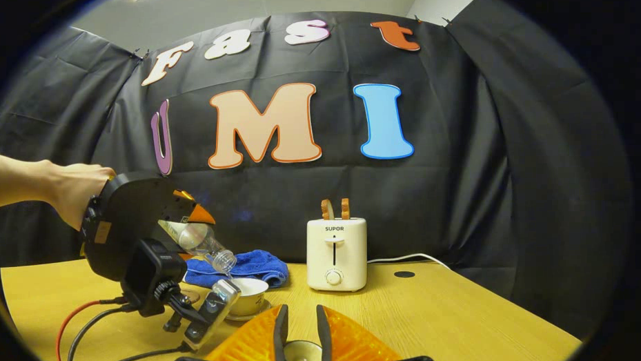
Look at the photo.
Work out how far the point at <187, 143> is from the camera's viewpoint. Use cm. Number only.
70.8
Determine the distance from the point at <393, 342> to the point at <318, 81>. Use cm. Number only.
80.8
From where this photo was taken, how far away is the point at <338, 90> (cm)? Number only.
69.2
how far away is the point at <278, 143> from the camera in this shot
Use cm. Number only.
67.9
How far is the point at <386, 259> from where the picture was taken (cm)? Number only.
63.1
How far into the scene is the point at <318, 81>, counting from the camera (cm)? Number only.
70.3
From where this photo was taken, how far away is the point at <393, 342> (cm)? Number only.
19.8
